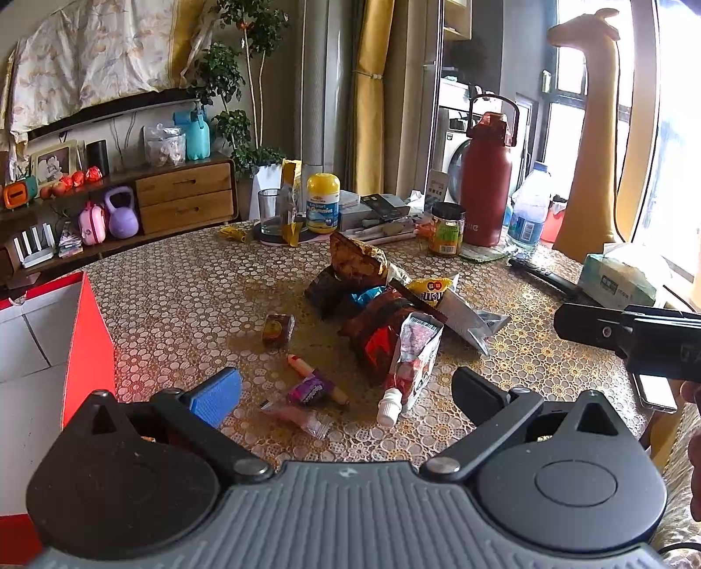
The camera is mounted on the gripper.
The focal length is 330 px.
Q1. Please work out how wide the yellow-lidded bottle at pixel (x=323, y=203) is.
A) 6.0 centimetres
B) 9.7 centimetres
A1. A) 6.0 centimetres

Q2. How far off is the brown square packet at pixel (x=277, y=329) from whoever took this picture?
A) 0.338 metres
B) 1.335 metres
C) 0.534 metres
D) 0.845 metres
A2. A) 0.338 metres

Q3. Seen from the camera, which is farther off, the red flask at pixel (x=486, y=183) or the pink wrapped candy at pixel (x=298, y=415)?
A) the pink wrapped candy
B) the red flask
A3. B) the red flask

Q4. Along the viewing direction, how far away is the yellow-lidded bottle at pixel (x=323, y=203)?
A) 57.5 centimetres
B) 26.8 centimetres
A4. A) 57.5 centimetres

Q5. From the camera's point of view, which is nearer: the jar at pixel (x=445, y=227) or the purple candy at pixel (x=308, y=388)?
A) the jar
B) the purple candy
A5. B) the purple candy

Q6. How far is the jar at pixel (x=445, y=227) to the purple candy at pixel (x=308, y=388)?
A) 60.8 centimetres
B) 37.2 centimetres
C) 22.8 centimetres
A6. B) 37.2 centimetres

